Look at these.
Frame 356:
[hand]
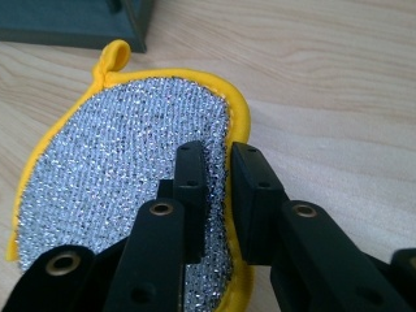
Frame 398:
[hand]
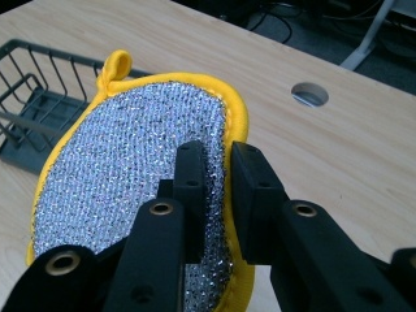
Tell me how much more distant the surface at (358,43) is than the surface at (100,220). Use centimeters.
About 147.9 cm

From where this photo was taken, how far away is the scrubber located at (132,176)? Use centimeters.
About 10.9 cm

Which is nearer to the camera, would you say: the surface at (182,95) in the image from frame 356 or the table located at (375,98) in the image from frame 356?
The surface at (182,95) in the image from frame 356

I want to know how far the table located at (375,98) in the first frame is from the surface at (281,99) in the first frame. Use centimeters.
About 4.5 cm

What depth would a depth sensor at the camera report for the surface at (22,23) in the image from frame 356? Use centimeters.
About 18.5 cm

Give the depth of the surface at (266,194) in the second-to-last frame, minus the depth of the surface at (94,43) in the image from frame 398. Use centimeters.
-38.0 cm

